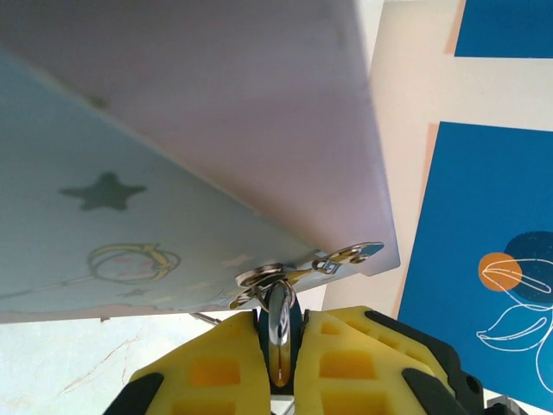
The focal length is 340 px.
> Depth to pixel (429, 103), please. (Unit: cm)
58.7 centimetres
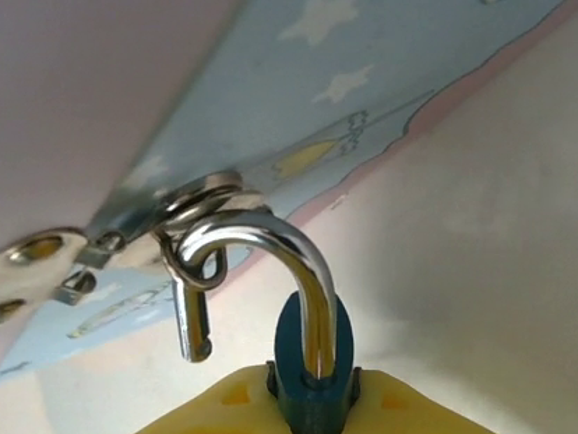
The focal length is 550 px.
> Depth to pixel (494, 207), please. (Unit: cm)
8.6 centimetres
